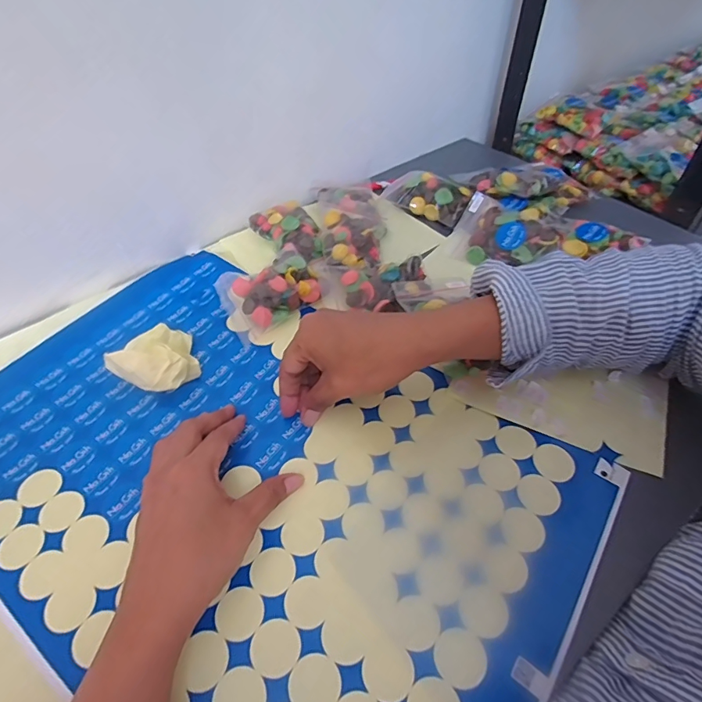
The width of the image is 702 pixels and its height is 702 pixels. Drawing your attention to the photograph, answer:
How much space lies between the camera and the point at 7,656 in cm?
26.6

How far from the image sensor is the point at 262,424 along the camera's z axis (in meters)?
0.37

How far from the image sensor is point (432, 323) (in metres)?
0.30

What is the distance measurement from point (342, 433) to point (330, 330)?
0.09 metres

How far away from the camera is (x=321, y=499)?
1.071ft

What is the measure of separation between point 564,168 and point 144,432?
0.65m

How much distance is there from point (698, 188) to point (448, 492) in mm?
498

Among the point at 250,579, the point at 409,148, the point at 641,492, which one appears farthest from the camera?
the point at 409,148

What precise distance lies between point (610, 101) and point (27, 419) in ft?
2.95

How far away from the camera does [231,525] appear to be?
0.910ft

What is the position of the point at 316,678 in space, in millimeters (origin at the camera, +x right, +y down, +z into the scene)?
(-20, 188, 258)

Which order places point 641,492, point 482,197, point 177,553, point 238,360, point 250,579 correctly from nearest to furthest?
1. point 177,553
2. point 250,579
3. point 641,492
4. point 238,360
5. point 482,197

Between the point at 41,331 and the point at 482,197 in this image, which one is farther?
the point at 482,197

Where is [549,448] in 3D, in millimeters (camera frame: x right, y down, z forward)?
(152, 75, 343)

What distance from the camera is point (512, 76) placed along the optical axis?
62.3cm

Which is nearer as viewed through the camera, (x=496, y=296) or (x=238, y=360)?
(x=496, y=296)

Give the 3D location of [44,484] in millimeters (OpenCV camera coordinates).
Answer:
(-231, 100, 337)

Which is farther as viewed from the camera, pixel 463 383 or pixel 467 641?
pixel 463 383

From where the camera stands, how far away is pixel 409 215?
0.55 m

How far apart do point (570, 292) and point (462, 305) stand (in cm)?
7.9

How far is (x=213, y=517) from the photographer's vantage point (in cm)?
27.0

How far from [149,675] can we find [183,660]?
0.05 metres

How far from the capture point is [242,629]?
273 mm
